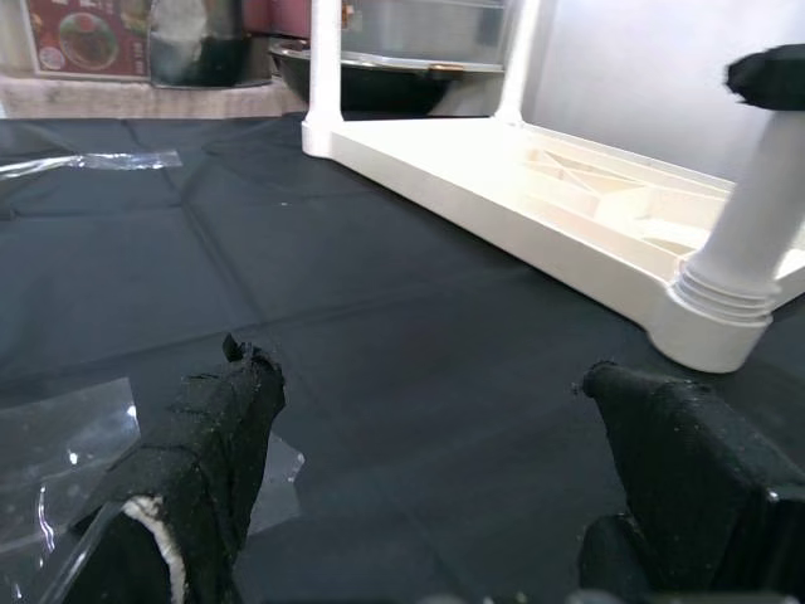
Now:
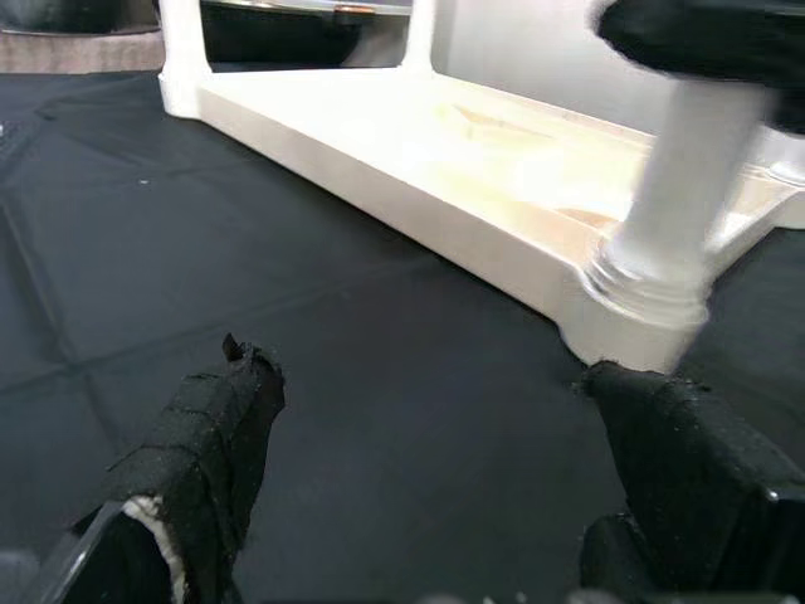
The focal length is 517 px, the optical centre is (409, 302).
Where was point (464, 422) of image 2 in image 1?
[563, 380]
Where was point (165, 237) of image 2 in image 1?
[319, 243]
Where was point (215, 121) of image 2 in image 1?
[344, 159]
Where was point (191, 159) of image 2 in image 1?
[325, 187]
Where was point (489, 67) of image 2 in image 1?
[567, 118]
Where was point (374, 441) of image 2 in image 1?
[497, 384]
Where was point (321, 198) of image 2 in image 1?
[432, 221]
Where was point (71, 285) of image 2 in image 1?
[261, 271]
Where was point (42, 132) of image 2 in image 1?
[209, 164]
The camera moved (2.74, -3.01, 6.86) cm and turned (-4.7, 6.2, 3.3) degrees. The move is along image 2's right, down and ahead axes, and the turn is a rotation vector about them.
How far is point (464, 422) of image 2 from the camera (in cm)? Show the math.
Match in image 1: (563, 380)
Lens distortion: small
Corrected for the turn = (563, 380) rotated by (4.7, -6.2, -3.3) degrees = (506, 329)
Shift in y = 329 - 422 = -93 px
Pixels from centre = 329 - 302 = 27 px
Depth = (focal length × move down - pixels from centre × move ahead) / shift = (517 × (-3.01) - 27 × 6.86) / (-93) = (-1556.17 - 185.22) / (-93) = -1741.39 / (-93) = 18.7 cm
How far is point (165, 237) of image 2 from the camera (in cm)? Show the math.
Match in image 1: (319, 243)
Lens distortion: small
Corrected for the turn = (319, 243) rotated by (4.7, -6.2, -3.3) degrees = (254, 205)
Shift in x = 254 - 165 = 89 px
Pixels from centre = 254 - 409 = -155 px
Depth = (focal length × move right - pixels from centre × move ahead) / shift = (517 × 2.74 - (-155) × 6.86) / 89 = (1416.58 - (-1063.3)) / 89 = 2479.88 / 89 = 27.9 cm
